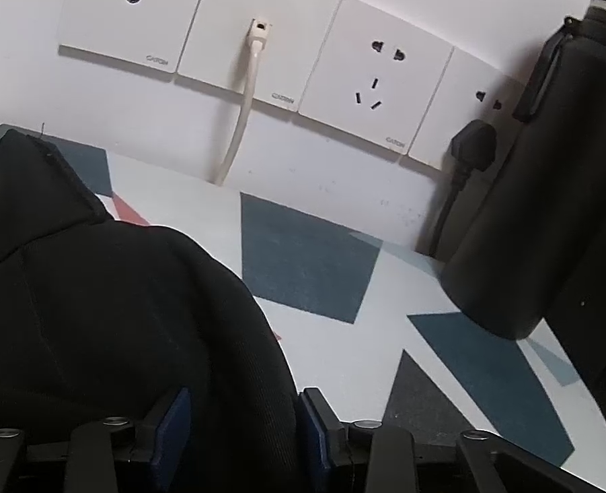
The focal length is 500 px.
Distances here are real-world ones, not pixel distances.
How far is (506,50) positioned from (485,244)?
0.148 metres

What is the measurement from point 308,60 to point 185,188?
4.74 inches

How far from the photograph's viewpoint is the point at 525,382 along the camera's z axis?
295mm

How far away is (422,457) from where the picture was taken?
9.0 centimetres

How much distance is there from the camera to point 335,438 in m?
0.103

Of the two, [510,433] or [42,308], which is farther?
[510,433]

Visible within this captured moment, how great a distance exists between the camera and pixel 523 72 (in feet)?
1.140

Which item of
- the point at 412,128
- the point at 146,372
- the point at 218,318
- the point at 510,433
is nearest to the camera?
the point at 146,372

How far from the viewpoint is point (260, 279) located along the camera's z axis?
27.1 centimetres

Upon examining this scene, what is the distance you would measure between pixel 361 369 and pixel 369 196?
17.7 cm

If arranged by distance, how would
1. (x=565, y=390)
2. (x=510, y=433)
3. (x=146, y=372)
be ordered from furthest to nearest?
(x=565, y=390), (x=510, y=433), (x=146, y=372)

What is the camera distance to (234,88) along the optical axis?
0.332 m

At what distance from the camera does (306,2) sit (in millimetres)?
309

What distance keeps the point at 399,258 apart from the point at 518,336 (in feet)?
0.343

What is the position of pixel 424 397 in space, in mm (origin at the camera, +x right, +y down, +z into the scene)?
(62, 74, 241)

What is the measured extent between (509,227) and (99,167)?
270mm

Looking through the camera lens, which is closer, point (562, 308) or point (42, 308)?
point (42, 308)

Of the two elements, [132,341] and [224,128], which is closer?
[132,341]

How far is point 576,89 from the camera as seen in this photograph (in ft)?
0.898

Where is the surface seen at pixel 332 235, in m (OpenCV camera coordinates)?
(0.021, -0.008, 0.352)

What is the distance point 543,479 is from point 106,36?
342 mm

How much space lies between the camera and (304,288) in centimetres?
27.9

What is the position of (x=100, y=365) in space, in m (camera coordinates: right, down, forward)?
(-0.054, 0.032, 0.126)
